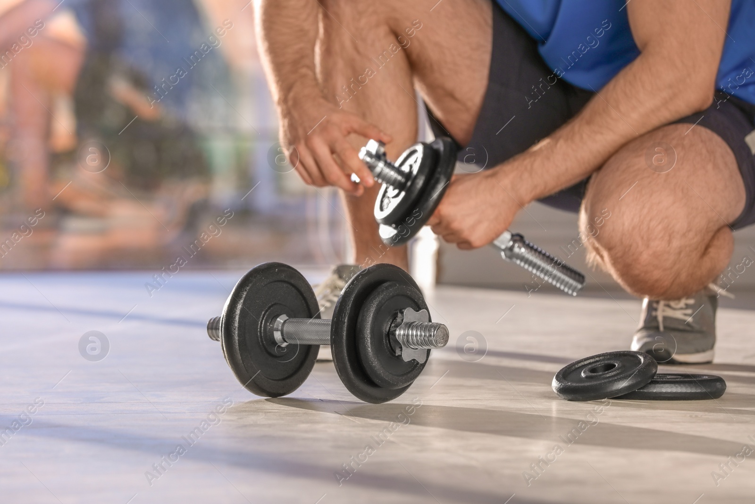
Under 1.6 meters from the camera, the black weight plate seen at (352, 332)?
yes
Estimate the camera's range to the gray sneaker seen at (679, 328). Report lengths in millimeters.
1686 millimeters
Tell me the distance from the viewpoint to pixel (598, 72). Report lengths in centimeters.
174.0 centimeters
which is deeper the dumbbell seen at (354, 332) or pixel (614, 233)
pixel (614, 233)
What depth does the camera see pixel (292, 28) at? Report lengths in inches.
70.3 inches
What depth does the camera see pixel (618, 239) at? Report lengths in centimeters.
162.9 centimeters
